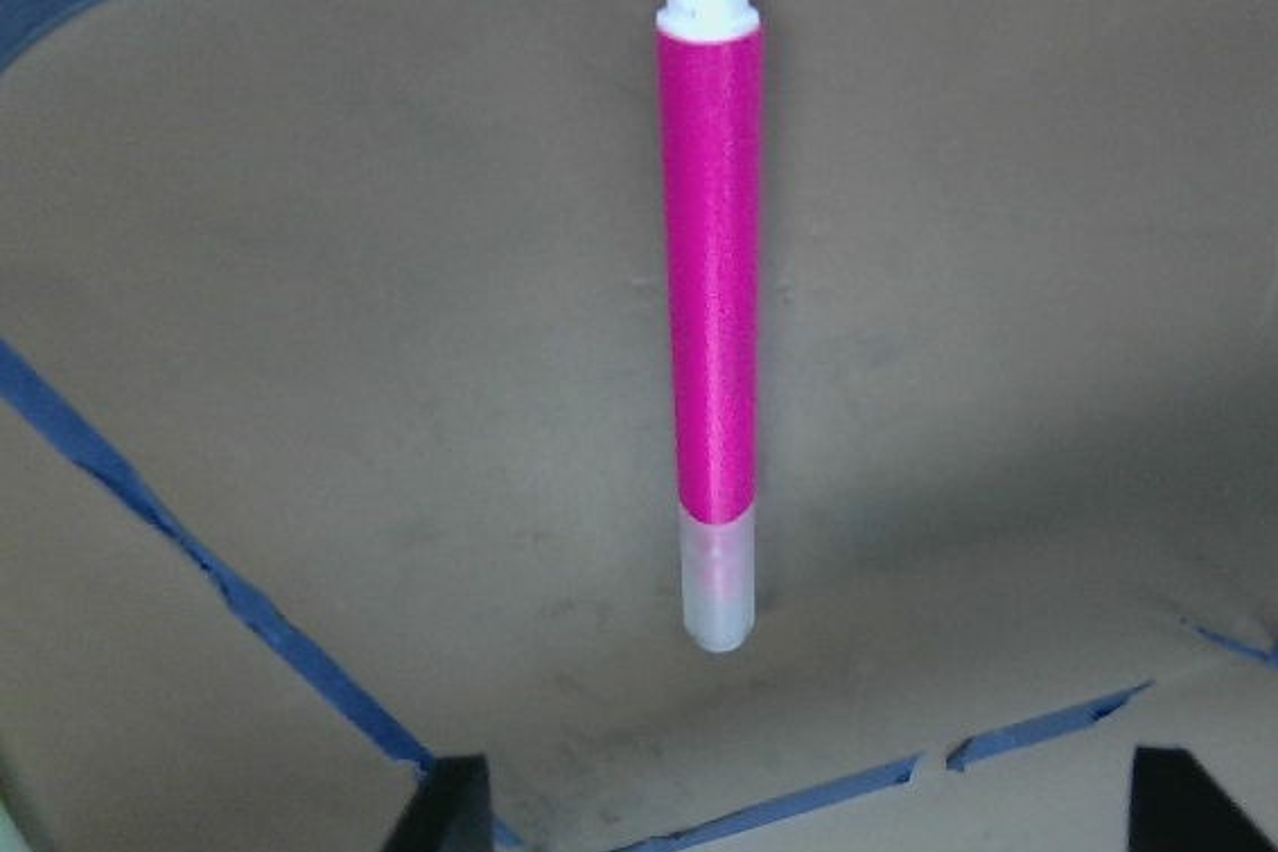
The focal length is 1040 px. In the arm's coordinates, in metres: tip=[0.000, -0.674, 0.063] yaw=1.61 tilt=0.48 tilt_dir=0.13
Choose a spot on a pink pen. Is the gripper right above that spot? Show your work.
Pink pen: at (710, 30)
Spot straight below the gripper: (768, 505)
Offset right in the picture ≈ -0.011 m
Offset up in the picture ≈ 0.100 m
Picture right, in the arm's axes = (cos(yaw), sin(yaw)) = (cos(1.61), sin(1.61)) = (-0.039, 0.999)
Picture up, in the arm's axes = (-sin(yaw), cos(yaw)) = (-0.999, -0.039)
Move = offset right × picture right + offset up × picture up = -0.011 × (-0.039, 0.999) + 0.100 × (-0.999, -0.039) = (-0.099, -0.015) m
Target = tip + move = (0.000, -0.674) + (-0.099, -0.015) = (-0.099, -0.689) m
Length of the move = √((-0.099)² + (-0.015)²) = 0.100 m
Lined up (within 0.02 m)? 0.100 ≥ 0.02, so no
